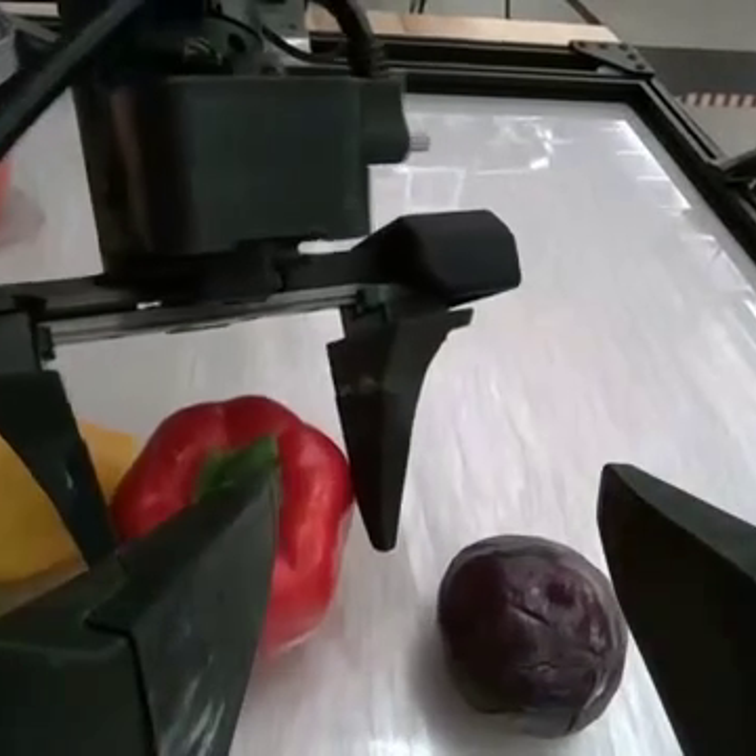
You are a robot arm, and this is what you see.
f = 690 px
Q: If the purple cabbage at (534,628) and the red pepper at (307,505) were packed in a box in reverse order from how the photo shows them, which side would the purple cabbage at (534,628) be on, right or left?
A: left
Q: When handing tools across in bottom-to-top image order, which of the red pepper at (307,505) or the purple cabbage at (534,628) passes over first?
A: the purple cabbage
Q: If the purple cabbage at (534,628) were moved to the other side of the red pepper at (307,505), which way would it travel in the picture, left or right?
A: left
